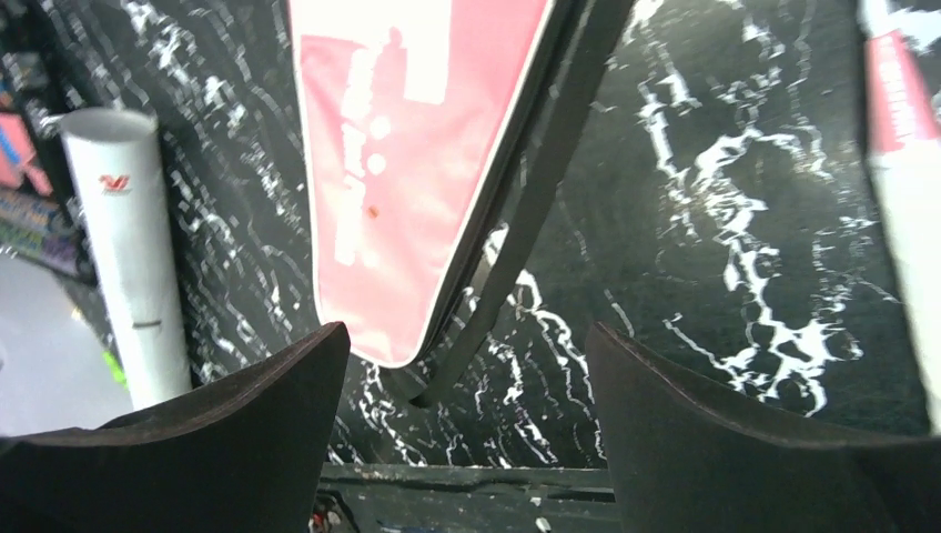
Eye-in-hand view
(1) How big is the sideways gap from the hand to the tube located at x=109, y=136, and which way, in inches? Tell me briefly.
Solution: For the tube located at x=109, y=136: 11.7 inches to the left.
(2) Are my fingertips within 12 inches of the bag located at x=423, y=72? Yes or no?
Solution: yes
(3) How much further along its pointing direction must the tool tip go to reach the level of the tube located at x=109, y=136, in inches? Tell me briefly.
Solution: Approximately 10.1 inches.
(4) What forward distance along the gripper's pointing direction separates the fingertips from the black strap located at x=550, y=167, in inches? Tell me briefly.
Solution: About 5.8 inches along the axis.
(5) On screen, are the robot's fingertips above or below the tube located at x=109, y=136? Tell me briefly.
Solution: The robot's fingertips appear below the tube located at x=109, y=136 in the photo.
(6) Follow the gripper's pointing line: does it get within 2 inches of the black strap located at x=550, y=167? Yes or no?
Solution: no
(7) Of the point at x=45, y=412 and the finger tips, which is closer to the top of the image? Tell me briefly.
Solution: The finger tips are closer to the top edge than the point at x=45, y=412.
